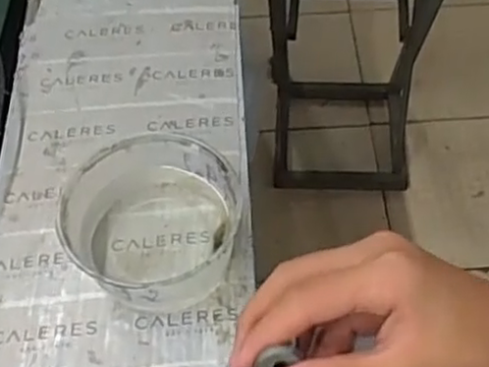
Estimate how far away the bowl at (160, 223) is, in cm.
47.3
